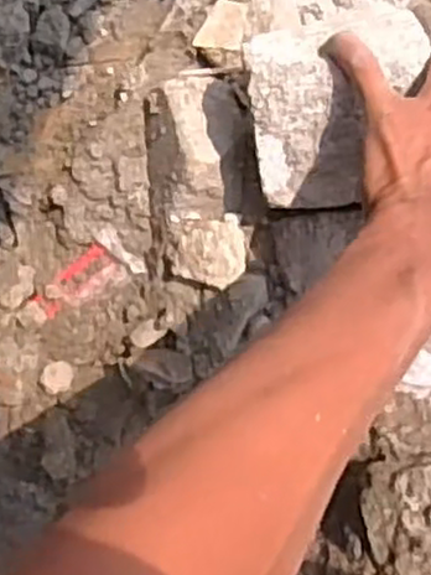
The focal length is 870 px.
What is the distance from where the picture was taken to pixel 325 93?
0.467 m

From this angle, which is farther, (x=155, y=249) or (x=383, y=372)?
(x=155, y=249)

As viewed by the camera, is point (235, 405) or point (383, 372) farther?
point (383, 372)

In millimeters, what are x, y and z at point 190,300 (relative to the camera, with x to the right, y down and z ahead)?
(-17, 8, 577)

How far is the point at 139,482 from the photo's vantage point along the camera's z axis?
26.2cm

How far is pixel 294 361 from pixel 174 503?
7.7 cm

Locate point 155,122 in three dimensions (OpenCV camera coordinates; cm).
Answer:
(-4.0, -10.9, 56.9)

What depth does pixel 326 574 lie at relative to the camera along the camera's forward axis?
0.571 metres

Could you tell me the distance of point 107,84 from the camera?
604 millimetres

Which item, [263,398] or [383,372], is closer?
[263,398]

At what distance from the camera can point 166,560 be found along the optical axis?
0.808 feet

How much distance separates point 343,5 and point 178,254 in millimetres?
188

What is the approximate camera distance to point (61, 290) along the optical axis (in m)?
0.607

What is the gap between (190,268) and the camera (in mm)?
551

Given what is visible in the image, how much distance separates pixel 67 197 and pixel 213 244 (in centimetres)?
11.6

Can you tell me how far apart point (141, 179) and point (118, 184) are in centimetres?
1.6

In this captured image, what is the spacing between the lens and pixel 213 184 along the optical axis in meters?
0.534

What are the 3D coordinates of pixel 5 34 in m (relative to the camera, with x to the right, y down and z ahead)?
(-0.146, -0.176, 0.587)

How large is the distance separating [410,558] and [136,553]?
1.086 feet

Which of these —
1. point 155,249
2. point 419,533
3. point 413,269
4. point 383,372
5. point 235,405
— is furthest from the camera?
point 155,249

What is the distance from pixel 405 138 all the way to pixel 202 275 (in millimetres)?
169

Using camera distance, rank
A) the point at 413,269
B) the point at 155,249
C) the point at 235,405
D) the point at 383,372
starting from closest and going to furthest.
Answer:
the point at 235,405 < the point at 383,372 < the point at 413,269 < the point at 155,249

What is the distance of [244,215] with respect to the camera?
0.560 metres
